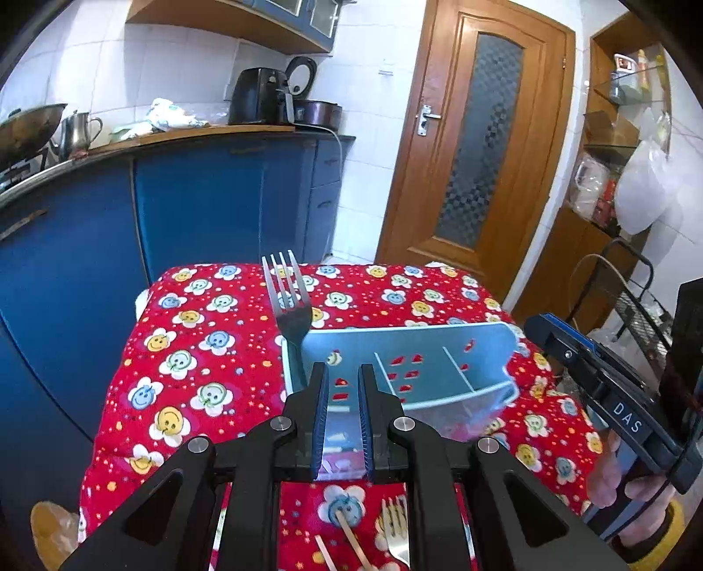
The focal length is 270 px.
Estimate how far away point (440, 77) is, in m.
0.973
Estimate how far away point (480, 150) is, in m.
1.125
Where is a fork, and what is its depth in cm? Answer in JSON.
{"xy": [291, 310], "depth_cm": 15.2}
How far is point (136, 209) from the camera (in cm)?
43.2
